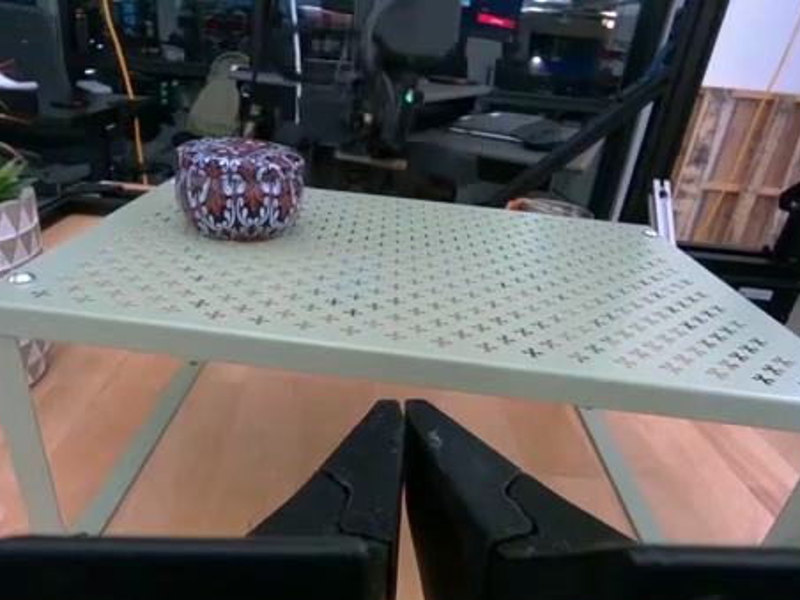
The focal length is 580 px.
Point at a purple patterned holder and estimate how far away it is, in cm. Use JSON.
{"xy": [239, 183], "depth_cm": 24.7}
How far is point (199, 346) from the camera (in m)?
0.187
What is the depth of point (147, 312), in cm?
19.2
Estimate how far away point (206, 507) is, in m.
0.296
